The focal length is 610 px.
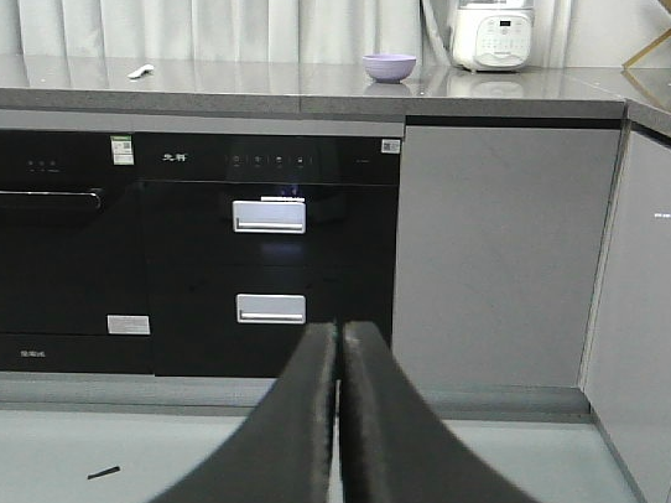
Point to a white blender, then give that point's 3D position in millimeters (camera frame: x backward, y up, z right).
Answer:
(492, 5), at (-1615, 661, 420)

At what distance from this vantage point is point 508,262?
56.48 inches

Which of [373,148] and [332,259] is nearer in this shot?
[373,148]

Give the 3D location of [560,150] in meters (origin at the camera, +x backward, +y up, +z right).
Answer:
(-1.320, 0.219, 0.487)

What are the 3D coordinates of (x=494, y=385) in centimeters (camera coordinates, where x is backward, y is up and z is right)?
(-157.9, -33.9, 40.2)

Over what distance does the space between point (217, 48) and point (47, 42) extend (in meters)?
0.522

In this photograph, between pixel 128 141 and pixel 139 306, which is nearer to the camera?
pixel 128 141

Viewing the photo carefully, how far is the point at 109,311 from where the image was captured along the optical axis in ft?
4.954

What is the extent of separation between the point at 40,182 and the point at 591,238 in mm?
1250

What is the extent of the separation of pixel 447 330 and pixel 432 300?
9.1 cm

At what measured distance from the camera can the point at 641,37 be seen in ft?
5.948

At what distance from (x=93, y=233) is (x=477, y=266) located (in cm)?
89.2

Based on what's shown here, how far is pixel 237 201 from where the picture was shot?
139.1 centimetres

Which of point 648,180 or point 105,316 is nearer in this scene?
point 648,180

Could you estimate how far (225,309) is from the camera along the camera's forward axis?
59.28 inches

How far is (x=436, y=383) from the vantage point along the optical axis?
1580mm

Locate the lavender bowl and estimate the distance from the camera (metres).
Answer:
(389,67), 1.425 metres

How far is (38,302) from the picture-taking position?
4.919 feet

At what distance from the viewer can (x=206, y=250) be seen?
144.4 cm
